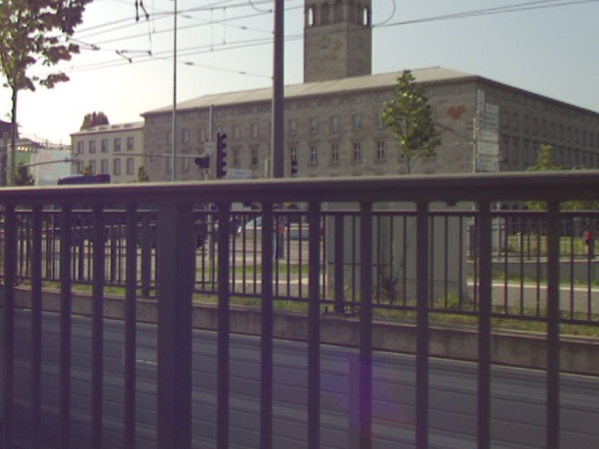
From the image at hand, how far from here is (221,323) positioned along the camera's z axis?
350 inches

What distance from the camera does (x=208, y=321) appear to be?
29.5 feet

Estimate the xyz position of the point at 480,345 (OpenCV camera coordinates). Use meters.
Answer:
(1.44, 0.98, 7.55)

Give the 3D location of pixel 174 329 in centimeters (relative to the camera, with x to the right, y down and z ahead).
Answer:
(-136, 112, 907)

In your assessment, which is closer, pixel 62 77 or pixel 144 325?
pixel 144 325

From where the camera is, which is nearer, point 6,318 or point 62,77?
point 6,318

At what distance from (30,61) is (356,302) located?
6217 millimetres

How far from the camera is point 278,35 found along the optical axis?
28324 mm

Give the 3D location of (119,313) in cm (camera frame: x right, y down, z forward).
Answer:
(-210, 101, 960)

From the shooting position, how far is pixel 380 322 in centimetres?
802

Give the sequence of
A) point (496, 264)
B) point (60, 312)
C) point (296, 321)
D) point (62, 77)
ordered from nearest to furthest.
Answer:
point (496, 264) → point (296, 321) → point (60, 312) → point (62, 77)

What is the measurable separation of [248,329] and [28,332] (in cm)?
325

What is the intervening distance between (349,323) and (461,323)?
174 cm

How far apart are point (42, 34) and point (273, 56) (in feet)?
54.1

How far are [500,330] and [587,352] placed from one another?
0.69m

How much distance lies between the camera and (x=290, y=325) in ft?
27.8

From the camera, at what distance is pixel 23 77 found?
1201 centimetres

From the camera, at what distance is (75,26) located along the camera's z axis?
12.2 meters

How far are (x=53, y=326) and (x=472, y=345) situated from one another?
195 inches

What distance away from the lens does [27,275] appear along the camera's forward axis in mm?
12699

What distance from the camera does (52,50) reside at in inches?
480

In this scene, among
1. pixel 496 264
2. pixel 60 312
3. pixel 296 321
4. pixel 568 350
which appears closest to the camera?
pixel 496 264

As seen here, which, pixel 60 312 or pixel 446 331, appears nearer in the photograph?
pixel 446 331
